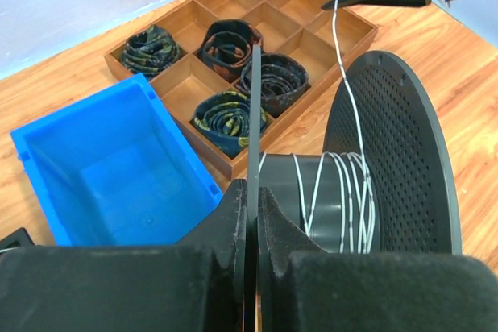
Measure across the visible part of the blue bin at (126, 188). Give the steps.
True size ≈ 15.0 cm
Edges: (43, 209), (188, 143)
Size in the image = √((188 - 43)² + (209 - 143)²) = 159 px
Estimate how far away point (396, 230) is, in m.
0.144
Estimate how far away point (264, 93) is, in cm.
50.6
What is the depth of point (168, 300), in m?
0.031
